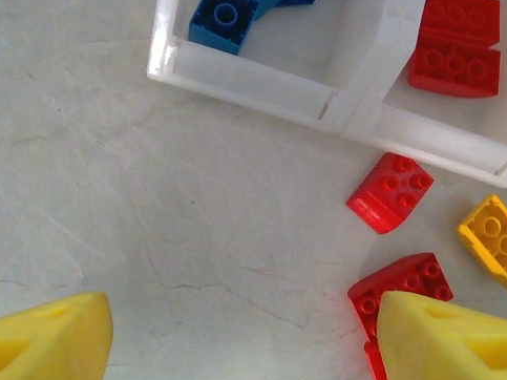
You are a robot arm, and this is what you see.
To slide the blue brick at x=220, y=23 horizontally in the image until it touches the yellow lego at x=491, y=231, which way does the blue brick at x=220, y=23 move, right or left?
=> right
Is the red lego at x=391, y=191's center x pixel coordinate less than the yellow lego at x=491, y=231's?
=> yes
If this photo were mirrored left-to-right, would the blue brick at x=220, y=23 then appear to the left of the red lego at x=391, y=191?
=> no
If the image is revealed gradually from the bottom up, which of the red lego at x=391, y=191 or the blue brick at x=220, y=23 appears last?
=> the blue brick
